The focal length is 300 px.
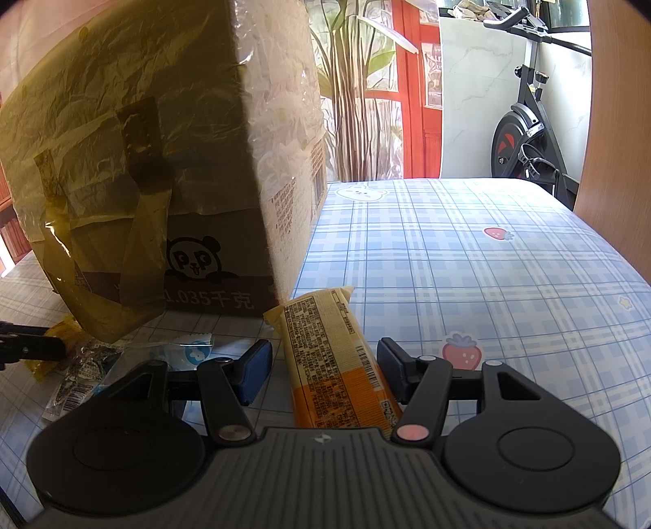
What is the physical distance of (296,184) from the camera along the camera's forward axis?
0.212 meters

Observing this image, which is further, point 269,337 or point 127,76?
point 269,337

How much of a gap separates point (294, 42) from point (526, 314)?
258 millimetres

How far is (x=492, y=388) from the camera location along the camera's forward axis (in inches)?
2.68

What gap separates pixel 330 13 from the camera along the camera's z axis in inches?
16.39

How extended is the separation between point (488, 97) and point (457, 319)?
5.036 ft

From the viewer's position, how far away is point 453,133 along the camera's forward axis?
4.367 feet

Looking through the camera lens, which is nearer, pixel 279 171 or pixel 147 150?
pixel 147 150

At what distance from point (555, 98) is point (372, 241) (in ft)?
4.276

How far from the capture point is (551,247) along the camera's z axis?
23.4 cm

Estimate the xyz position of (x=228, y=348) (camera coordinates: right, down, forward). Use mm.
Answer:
(-59, 49, 182)

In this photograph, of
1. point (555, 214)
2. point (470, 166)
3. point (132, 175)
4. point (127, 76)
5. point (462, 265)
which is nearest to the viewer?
point (127, 76)

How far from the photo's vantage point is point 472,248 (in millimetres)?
245

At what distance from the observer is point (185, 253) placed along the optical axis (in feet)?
0.567

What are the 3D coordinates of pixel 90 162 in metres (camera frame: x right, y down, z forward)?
(-0.145, -0.067, 0.141)

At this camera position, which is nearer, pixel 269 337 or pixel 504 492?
pixel 504 492

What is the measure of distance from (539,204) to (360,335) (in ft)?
1.086

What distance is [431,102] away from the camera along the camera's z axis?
539mm

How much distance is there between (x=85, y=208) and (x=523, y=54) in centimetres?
177.6

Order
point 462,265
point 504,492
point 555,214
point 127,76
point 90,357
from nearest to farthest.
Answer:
1. point 504,492
2. point 127,76
3. point 90,357
4. point 462,265
5. point 555,214

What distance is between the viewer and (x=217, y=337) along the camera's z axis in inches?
7.45

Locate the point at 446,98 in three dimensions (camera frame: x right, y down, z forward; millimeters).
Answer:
(616, -852, 1242)

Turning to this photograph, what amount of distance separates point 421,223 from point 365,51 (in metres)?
0.406
